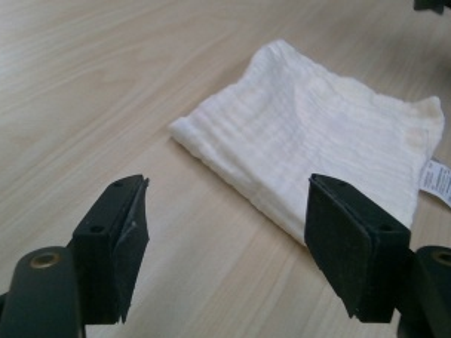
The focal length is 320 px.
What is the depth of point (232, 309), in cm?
15.9
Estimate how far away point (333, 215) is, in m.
0.084
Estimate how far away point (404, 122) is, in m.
0.231
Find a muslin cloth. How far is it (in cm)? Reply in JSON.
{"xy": [297, 122], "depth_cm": 21.2}
